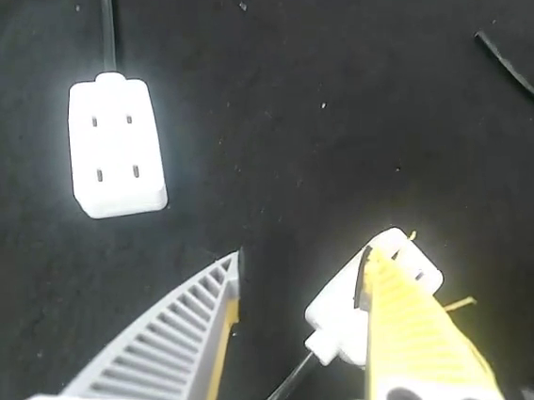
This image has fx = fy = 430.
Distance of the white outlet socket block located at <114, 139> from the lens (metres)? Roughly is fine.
Maybe 0.16 metres.
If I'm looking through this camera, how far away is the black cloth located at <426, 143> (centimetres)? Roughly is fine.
That's 23 centimetres.
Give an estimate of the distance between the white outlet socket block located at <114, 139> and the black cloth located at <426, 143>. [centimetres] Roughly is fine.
Looks like 15 centimetres.
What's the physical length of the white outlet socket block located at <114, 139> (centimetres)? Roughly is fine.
About 6 centimetres.
